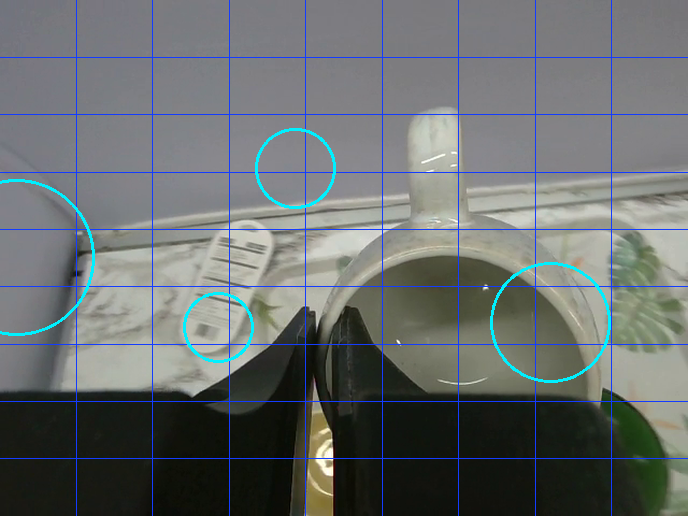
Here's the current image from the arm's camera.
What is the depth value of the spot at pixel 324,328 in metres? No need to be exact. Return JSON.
{"result_m": 0.12}

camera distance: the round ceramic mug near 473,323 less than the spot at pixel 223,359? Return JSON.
{"result": true}

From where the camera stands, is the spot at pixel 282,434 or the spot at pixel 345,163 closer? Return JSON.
{"result": "spot at pixel 282,434"}

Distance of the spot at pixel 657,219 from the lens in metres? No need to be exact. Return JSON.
{"result_m": 0.49}

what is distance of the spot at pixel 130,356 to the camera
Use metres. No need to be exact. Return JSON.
{"result_m": 0.48}

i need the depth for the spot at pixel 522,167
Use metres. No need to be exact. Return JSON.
{"result_m": 0.51}

